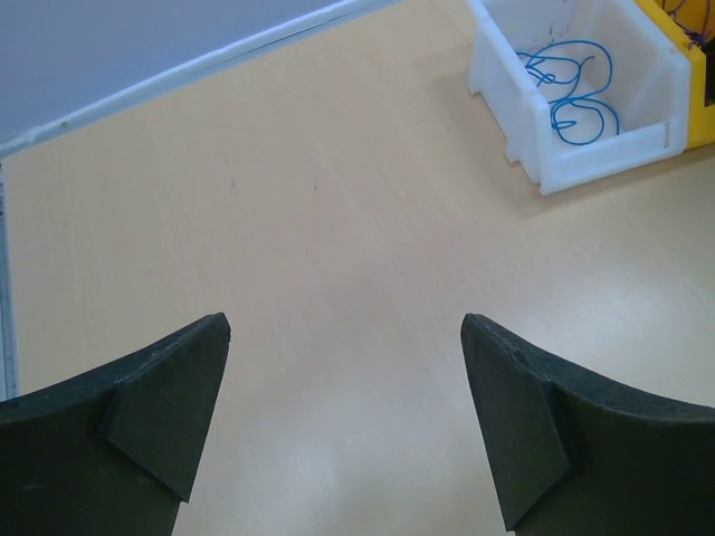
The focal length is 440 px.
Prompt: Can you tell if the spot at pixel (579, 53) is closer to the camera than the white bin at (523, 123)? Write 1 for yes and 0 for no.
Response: 0

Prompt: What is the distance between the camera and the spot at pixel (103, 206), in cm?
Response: 42.0 cm

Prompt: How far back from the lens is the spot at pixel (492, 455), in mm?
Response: 120 mm

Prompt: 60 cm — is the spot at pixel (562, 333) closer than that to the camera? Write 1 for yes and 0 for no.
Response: 1

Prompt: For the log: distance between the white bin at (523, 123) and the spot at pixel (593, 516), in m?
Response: 0.345 m

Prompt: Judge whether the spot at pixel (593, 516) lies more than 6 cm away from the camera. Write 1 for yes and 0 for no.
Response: 1

